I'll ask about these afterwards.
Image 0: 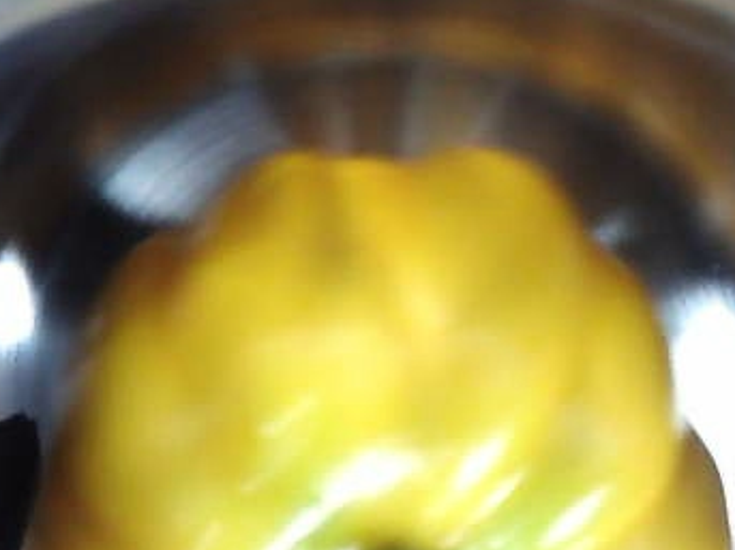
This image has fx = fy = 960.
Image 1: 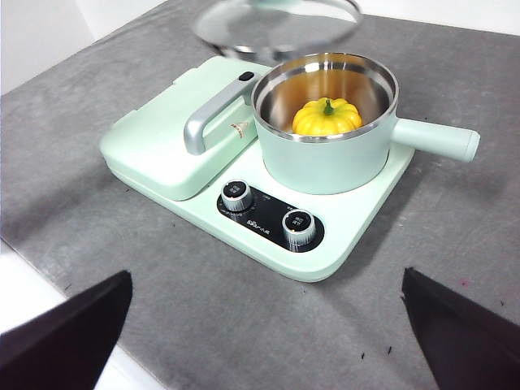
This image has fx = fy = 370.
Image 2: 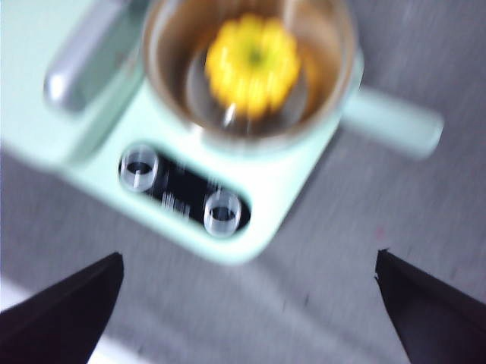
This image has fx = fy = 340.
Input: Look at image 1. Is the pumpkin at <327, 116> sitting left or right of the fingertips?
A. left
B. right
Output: B
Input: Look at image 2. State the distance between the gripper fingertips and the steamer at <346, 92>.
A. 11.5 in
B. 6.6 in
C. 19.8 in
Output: B
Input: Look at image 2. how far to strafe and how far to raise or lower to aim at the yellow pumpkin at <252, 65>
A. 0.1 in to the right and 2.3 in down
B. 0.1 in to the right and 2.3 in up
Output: B
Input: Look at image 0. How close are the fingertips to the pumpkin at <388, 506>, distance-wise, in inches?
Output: 1.2 in
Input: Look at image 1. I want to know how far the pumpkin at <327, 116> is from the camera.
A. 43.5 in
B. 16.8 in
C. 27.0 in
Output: B
